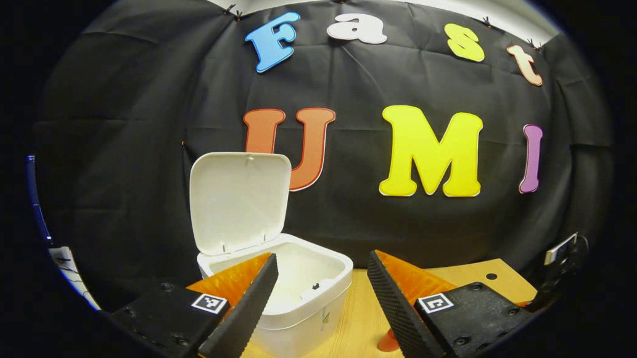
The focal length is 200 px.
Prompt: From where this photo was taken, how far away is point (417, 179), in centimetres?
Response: Approx. 50.6 centimetres.

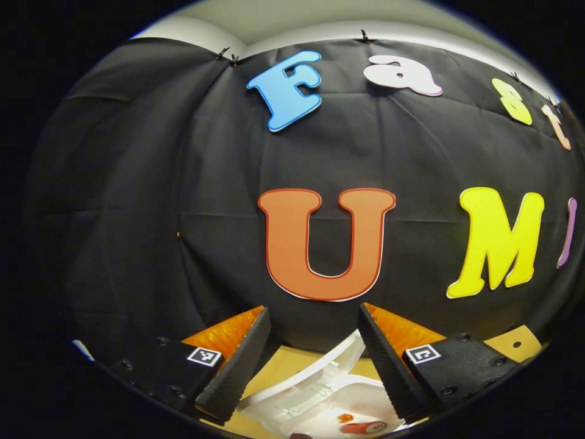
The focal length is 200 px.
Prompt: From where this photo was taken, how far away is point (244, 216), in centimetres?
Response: Approx. 44.1 centimetres.

